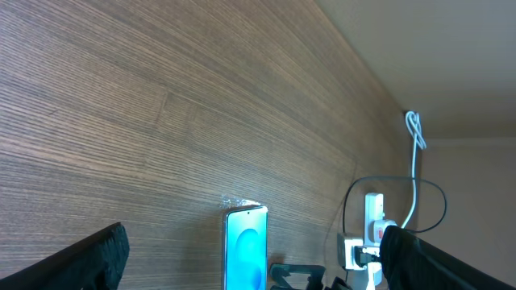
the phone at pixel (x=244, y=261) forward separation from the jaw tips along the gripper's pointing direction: 16 cm
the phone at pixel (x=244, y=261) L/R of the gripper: left
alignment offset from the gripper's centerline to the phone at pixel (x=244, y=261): left by 2 cm / down by 21 cm
